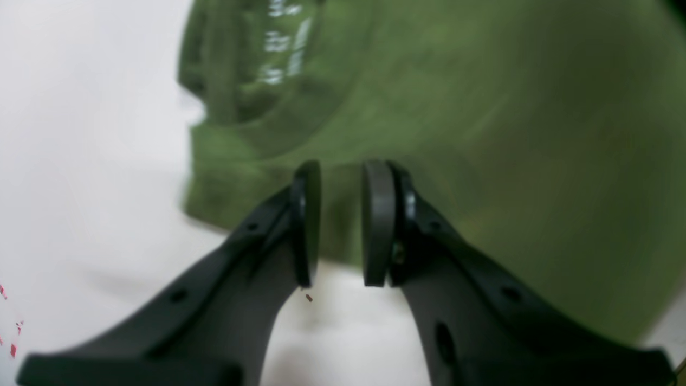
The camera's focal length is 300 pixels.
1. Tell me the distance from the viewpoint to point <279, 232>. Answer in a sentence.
The camera's distance to point <279, 232> comes out to 80 mm.
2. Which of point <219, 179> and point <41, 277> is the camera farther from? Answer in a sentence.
Of the pair point <219, 179> and point <41, 277>, the one farther out is point <41, 277>.
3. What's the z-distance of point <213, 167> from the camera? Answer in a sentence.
The range from the camera to point <213, 167> is 179 mm.
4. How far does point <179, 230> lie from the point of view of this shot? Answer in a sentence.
The depth of point <179, 230> is 203 mm.
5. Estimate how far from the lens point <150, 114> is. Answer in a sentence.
Point <150, 114> has a depth from the camera of 198 mm.
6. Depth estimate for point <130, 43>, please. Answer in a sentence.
From where the picture was taken, point <130, 43> is about 196 mm away.
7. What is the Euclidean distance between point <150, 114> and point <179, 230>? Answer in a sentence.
The distance from point <150, 114> to point <179, 230> is 80 mm.
